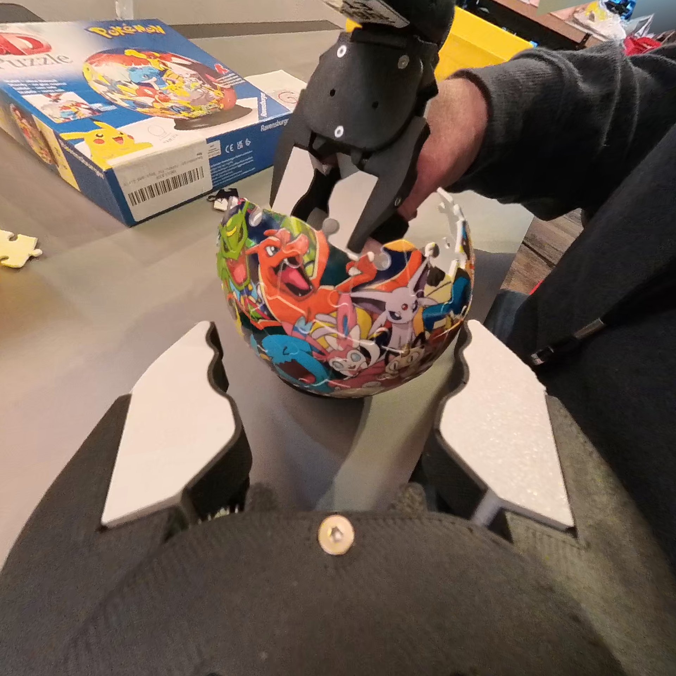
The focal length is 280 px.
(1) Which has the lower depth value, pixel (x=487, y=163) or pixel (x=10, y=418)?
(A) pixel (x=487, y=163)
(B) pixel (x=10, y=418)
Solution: B
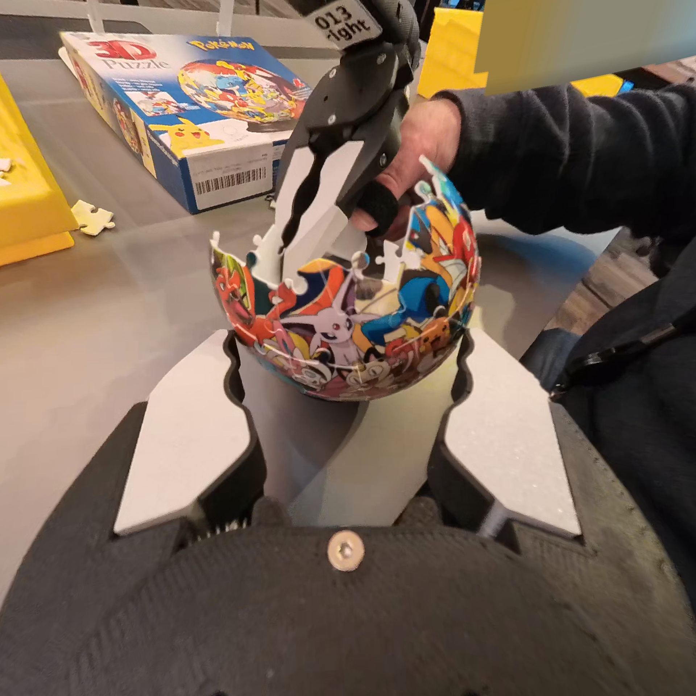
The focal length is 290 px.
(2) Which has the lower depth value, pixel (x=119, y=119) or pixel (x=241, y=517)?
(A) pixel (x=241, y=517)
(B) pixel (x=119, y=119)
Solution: A
